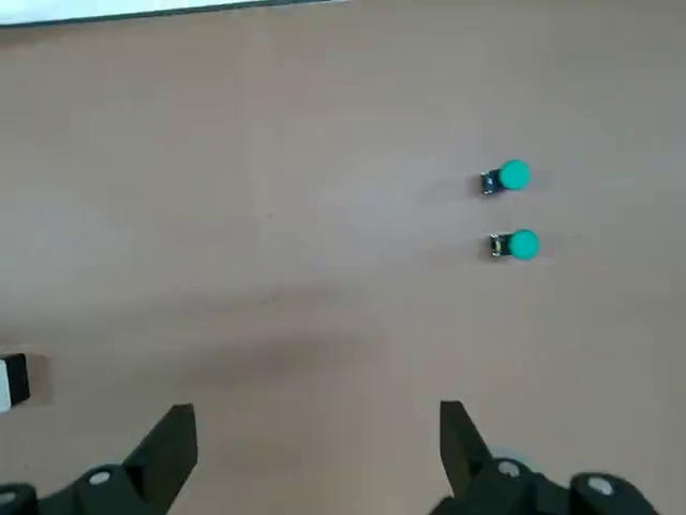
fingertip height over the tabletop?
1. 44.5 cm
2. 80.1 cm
1.

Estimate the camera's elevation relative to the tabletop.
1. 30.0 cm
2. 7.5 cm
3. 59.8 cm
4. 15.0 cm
3.

